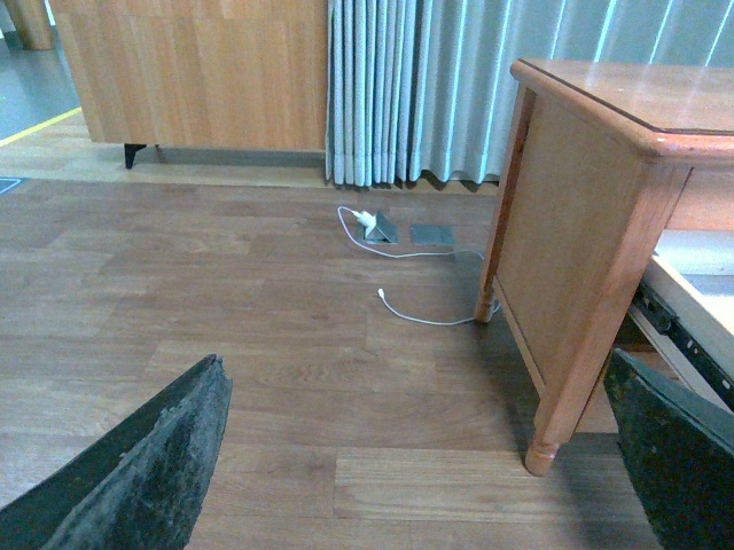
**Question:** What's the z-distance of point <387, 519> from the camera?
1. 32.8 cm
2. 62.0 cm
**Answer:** 2. 62.0 cm

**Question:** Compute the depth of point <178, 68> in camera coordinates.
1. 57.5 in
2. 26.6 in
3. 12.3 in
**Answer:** 1. 57.5 in

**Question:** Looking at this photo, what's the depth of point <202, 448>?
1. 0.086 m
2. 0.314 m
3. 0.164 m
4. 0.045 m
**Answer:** 1. 0.086 m

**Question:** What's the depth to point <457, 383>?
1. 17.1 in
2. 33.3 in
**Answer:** 2. 33.3 in

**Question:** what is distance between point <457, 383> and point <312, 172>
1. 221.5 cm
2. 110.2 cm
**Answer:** 2. 110.2 cm

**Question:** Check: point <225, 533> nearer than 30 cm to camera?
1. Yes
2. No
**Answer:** 2. No

